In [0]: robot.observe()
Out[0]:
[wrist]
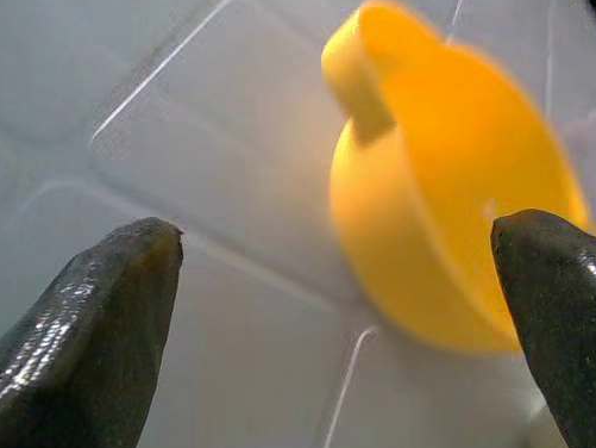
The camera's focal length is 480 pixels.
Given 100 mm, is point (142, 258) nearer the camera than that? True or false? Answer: True
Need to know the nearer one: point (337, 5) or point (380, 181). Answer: point (380, 181)
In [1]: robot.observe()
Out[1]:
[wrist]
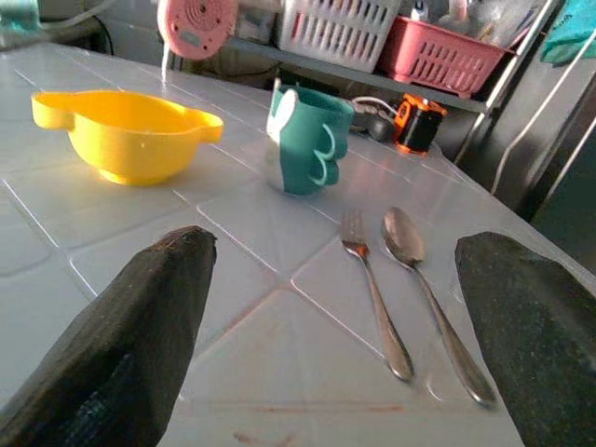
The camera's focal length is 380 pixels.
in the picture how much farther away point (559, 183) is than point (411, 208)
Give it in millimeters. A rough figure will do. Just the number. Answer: 319
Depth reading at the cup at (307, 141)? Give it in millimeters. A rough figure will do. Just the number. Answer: 340
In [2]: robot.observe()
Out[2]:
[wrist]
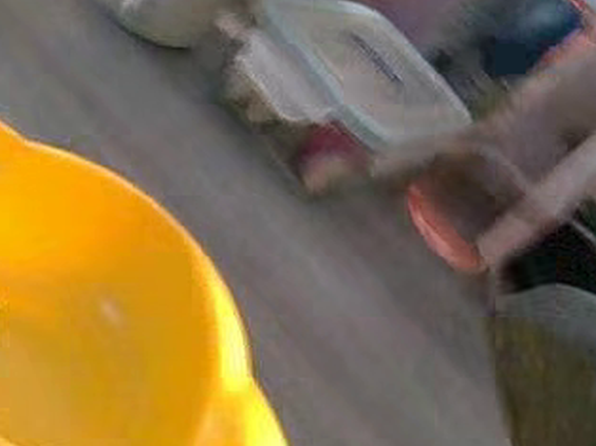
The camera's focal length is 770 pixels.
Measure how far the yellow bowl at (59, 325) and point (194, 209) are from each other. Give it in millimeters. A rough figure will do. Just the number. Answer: 125
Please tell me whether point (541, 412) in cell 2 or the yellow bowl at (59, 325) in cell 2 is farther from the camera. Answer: yellow bowl at (59, 325) in cell 2
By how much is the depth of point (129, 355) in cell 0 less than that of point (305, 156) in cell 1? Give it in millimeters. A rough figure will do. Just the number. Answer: 274
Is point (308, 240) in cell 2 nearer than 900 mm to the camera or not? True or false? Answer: True
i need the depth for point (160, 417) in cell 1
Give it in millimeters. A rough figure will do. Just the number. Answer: 69
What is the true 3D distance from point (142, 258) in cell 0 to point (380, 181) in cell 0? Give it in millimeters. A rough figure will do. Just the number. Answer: 89
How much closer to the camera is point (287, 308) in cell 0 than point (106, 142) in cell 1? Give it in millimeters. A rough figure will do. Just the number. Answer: 118
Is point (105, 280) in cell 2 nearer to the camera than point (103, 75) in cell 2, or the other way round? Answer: point (105, 280) in cell 2
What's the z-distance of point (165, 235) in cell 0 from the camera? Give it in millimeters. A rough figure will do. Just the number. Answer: 90
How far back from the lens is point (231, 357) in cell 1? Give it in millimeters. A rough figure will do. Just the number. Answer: 195
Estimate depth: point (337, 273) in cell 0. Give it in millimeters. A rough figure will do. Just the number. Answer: 172
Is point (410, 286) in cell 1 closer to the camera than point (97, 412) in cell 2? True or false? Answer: False
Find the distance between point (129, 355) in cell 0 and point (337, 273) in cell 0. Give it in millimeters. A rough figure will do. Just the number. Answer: 107
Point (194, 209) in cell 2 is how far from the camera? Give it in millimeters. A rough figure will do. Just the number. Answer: 342
